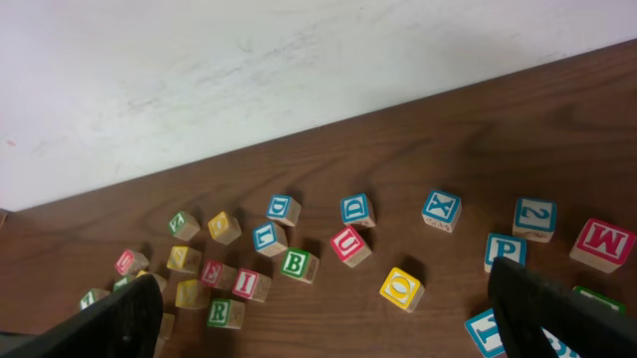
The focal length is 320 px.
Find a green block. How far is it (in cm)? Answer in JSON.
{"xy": [295, 265], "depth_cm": 36.4}
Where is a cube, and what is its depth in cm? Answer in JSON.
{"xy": [443, 205], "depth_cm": 32.3}
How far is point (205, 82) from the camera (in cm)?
41.8
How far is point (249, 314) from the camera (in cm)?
39.3
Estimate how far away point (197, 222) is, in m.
0.504
